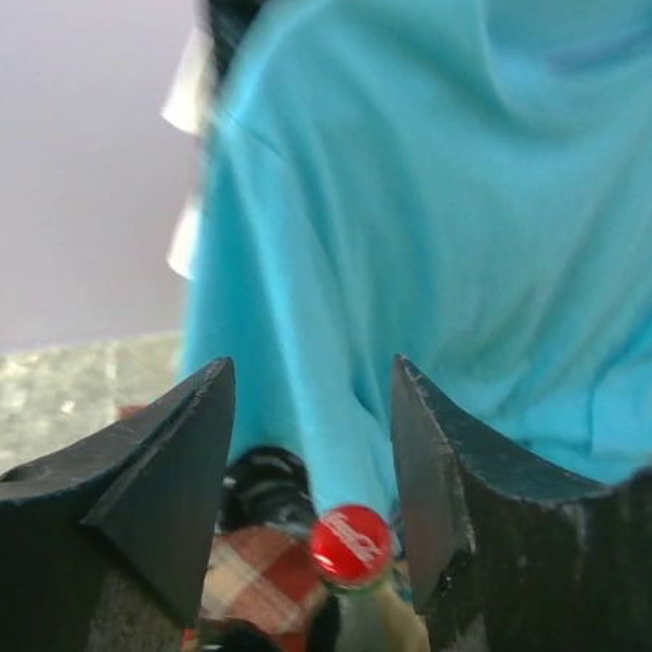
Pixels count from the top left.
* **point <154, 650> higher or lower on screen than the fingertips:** lower
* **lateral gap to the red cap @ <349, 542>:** 0.012 m right
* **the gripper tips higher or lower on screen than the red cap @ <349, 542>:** higher
